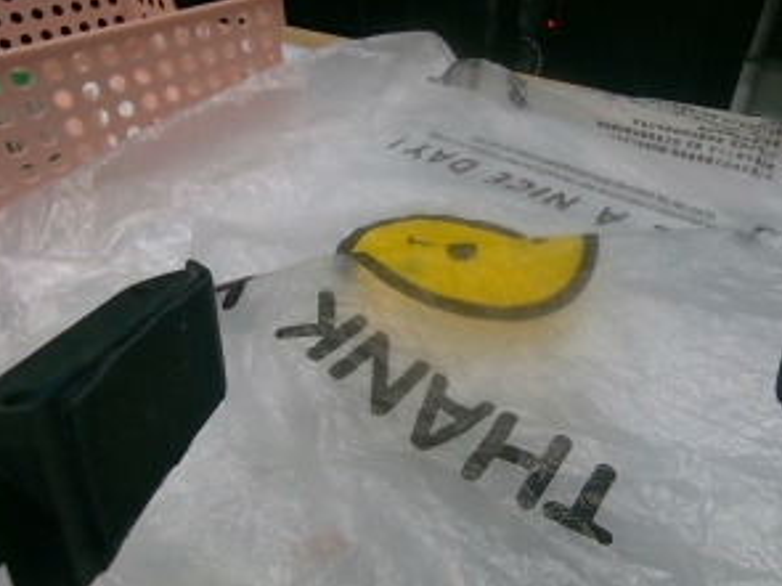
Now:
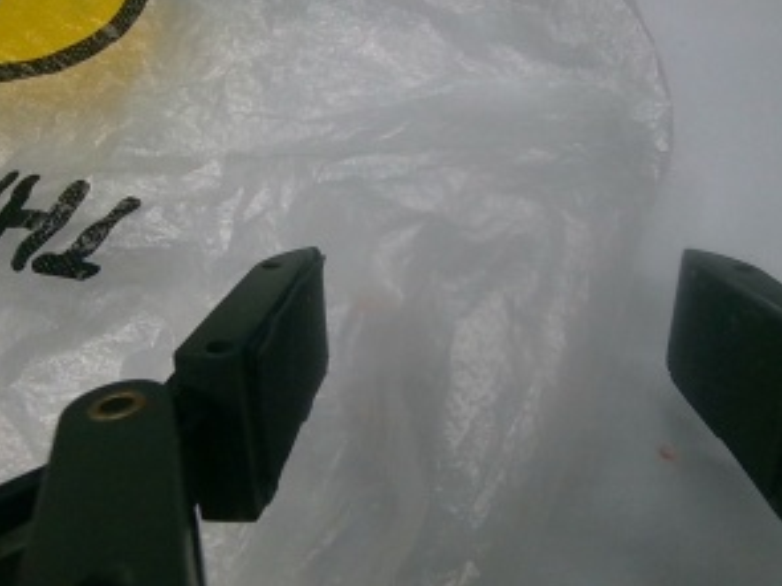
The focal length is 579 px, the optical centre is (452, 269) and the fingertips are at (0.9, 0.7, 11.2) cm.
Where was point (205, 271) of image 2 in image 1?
[707, 572]
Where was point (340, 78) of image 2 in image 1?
[771, 406]
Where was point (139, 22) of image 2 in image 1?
[580, 299]
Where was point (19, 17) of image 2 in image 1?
[492, 269]
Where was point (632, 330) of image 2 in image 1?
out of view
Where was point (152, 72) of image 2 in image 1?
[596, 347]
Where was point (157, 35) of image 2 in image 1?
[597, 315]
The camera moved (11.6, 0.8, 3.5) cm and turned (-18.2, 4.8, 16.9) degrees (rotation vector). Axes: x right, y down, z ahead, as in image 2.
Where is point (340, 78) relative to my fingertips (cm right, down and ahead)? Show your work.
In image 1: (771, 406)
Lens distortion: small
Without the rotation = (771, 406) rotated by (18.2, -4.8, -16.9) degrees = (709, 133)
Parallax in x = 709 − 340 = 369 px
Pixels from centre = 709 − 452 = 257 px
Depth = (focal length × move right − pixels from centre × move ahead) ÷ parallax = (579 × 11.6 − 257 × 3.5) ÷ 369 = (6716.4 − 899.5) ÷ 369 = 5816.9 ÷ 369 = 15.8 cm
Right of the camera = (x − centre x) × depth ÷ focal length = (340 − 452) × 15.8 ÷ 579 = -3.1 cm
Down from the camera = (y − centre y) × depth ÷ focal length = (78 − 269) × 15.8 ÷ 579 = -5.2 cm
Offset = (right, down, depth) − fingertips = (-3.1, -5.2, 15.8) − (0.9, 0.7, 11.2) = (-4.0, -5.9, 4.6) cm
Between the fingers? no
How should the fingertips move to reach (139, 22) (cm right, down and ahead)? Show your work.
In image 1: (580, 299)
Lens distortion: small
Without the rotation = (580, 299) rotated by (18.2, -4.8, -16.9) degrees = (510, 82)
Parallax in x = 510 − 139 = 371 px
Pixels from centre = 510 − 452 = 58 px
Depth = (focal length × move right − pixels from centre × move ahead) ÷ parallax = (579 × 11.6 − 58 × 3.5) ÷ 371 = (6716.4 − 203) ÷ 371 = 6513.4 ÷ 371 = 17.6 cm
Right of the camera = (x − centre x) × depth ÷ focal length = (139 − 452) × 17.6 ÷ 579 = -9.5 cm
Down from the camera = (y − centre y) × depth ÷ focal length = (22 − 269) × 17.6 ÷ 579 = -7.5 cm
Offset = (right, down, depth) − fingertips = (-9.5, -7.5, 17.6) − (0.9, 0.7, 11.2) = (-10.4, -8.2, 6.4) cm
Between the fingers? no
